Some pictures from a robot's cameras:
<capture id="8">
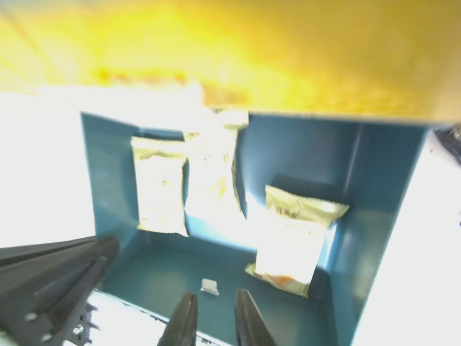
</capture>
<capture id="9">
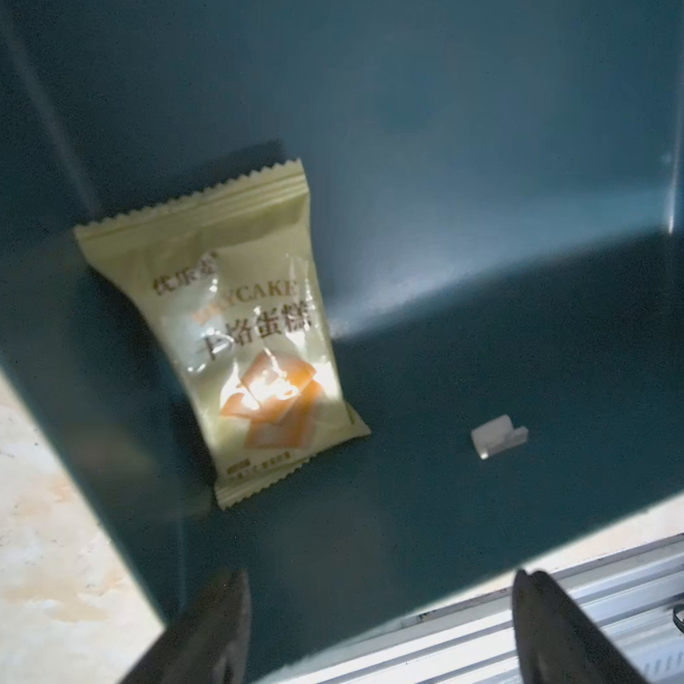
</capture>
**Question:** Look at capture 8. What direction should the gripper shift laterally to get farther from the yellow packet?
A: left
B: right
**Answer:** A

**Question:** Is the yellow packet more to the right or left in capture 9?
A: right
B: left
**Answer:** B

